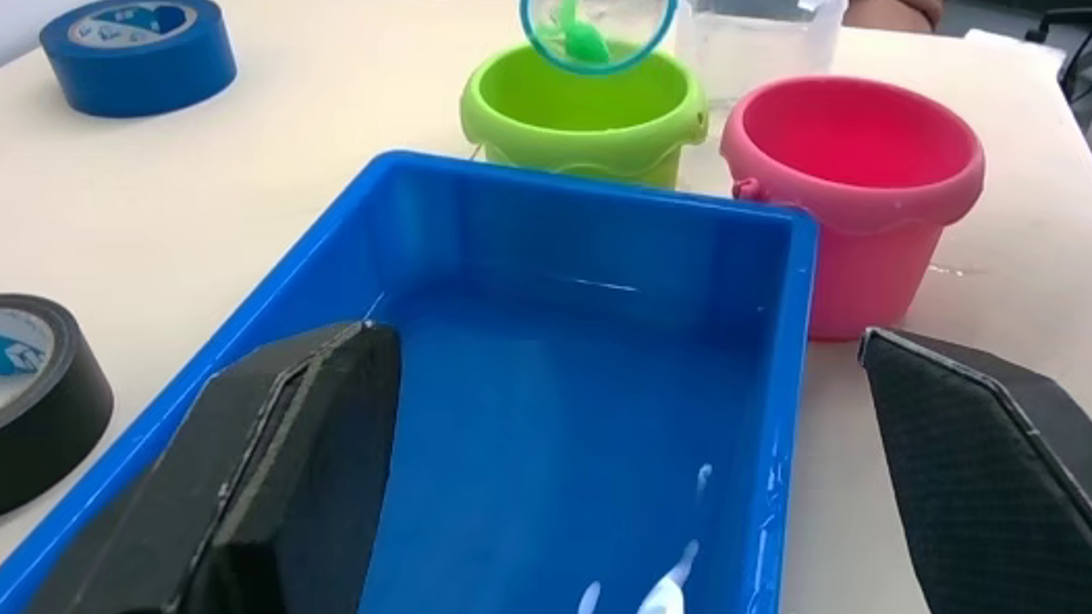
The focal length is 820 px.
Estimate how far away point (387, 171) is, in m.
0.330
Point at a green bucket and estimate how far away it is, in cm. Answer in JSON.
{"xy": [638, 129], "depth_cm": 33.5}
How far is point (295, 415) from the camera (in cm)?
6.6
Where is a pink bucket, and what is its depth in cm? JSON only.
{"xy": [860, 152], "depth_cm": 38.3}
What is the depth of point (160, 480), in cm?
6.1
